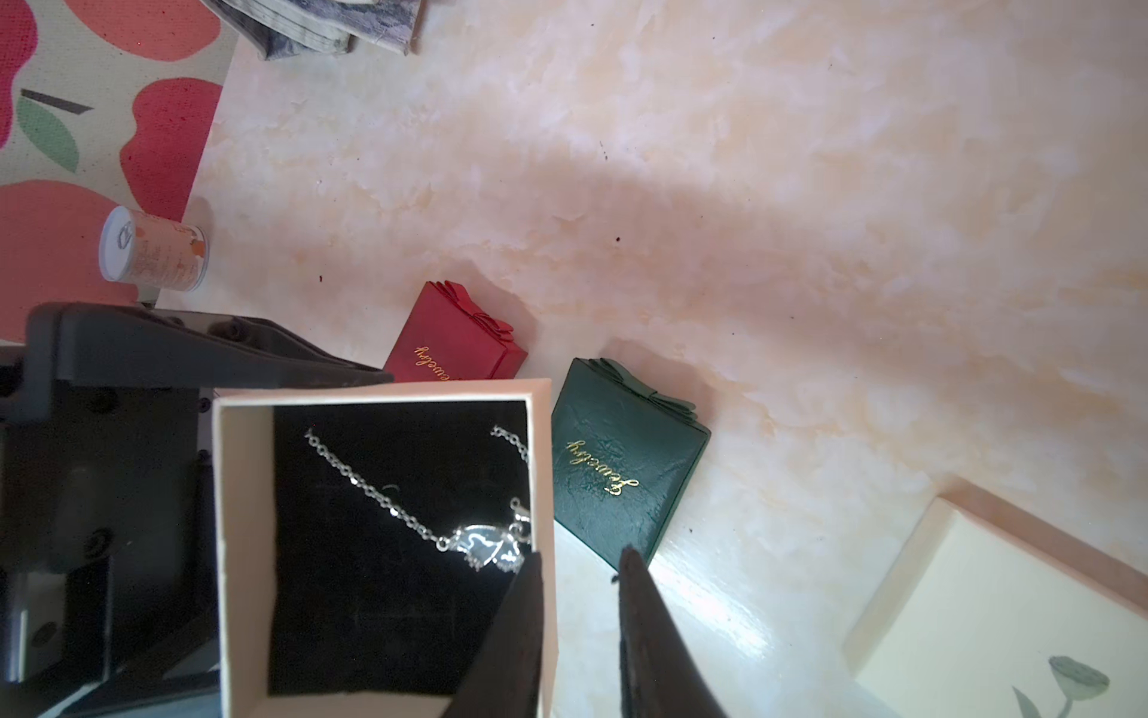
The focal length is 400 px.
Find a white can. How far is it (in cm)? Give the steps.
Position in the image: (151, 258)
Opposite edges: (147, 286), (159, 217)
Size in the image = sqrt((159 - 147)^2 + (286 - 217)^2) = 70 px
Real size ≈ 7.1 cm
Depth = focal length * real size / size in the image = 400 * 7.1 / 70 = 40.6 cm
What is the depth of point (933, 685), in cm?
17.2
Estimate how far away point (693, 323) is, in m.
0.242
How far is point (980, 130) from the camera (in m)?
0.196
